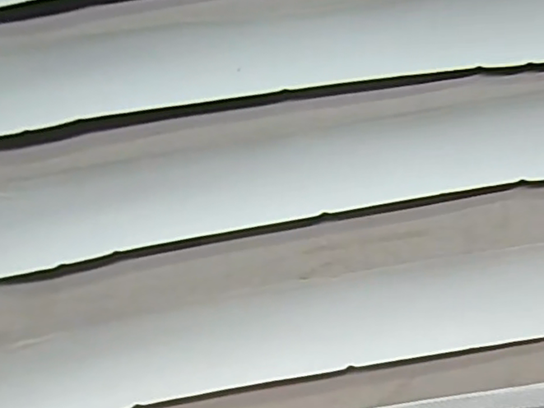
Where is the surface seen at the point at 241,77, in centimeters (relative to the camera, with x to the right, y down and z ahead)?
(-1.1, -4.7, 23.6)

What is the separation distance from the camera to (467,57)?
23.2 centimetres

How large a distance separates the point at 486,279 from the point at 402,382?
49 mm

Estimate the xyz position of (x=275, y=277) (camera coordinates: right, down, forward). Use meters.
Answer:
(0.002, 0.027, 0.223)

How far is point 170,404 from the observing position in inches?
8.55

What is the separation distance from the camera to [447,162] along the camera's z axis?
22.4 centimetres

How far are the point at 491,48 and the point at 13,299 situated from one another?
19.9 centimetres

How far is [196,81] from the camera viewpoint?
236 millimetres

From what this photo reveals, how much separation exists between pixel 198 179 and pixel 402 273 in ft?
0.272

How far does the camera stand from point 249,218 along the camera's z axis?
226 millimetres

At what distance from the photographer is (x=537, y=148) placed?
22.5 centimetres

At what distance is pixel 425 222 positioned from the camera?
0.226 meters

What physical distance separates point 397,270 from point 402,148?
45 millimetres

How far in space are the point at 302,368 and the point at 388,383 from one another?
32 mm

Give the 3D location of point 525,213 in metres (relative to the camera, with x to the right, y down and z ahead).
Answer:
(0.095, 0.004, 0.223)

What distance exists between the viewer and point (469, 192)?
0.224 m

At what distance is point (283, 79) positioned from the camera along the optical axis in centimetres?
23.3

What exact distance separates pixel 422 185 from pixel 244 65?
0.081 meters
